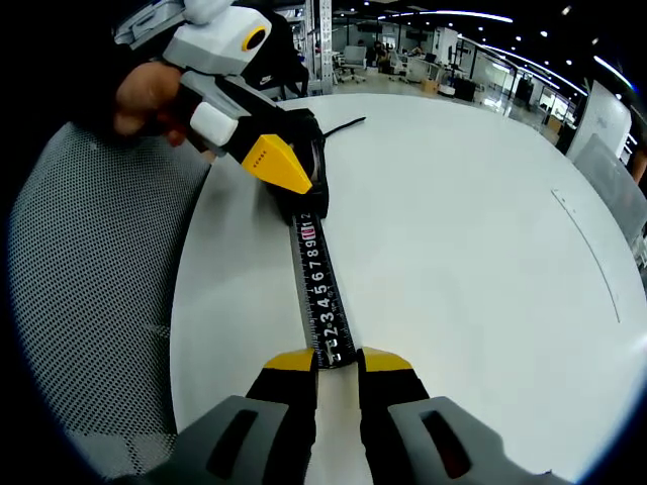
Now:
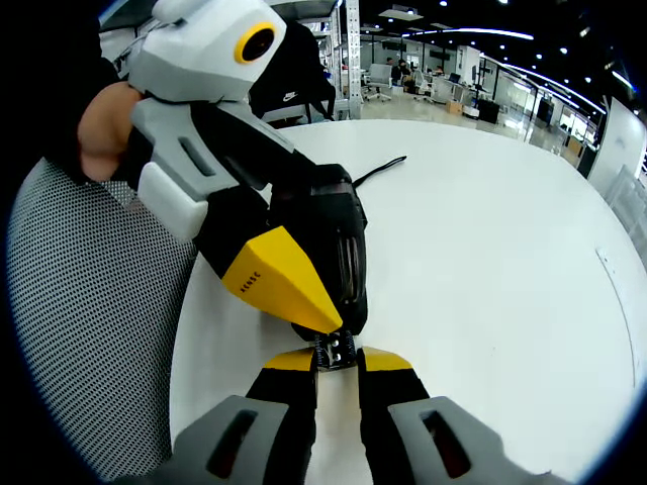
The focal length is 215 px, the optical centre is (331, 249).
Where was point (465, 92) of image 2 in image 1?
[441, 71]
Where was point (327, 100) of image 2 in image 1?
[300, 82]
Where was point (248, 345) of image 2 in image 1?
[245, 238]
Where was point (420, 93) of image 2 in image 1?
[395, 73]
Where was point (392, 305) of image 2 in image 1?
[352, 203]
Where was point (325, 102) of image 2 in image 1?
[299, 83]
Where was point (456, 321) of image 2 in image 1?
[404, 214]
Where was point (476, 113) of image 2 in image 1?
[452, 91]
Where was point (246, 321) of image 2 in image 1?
[243, 224]
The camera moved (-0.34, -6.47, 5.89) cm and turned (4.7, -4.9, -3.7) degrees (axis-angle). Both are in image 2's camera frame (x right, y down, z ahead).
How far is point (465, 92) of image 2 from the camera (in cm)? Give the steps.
In image 1: (441, 71)
Lens distortion: too large to triangulate
Depth by eye ≈ 271.4 cm
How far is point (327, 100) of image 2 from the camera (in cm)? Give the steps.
In image 1: (300, 82)
Lens distortion: too large to triangulate
Depth by eye ≈ 78.5 cm
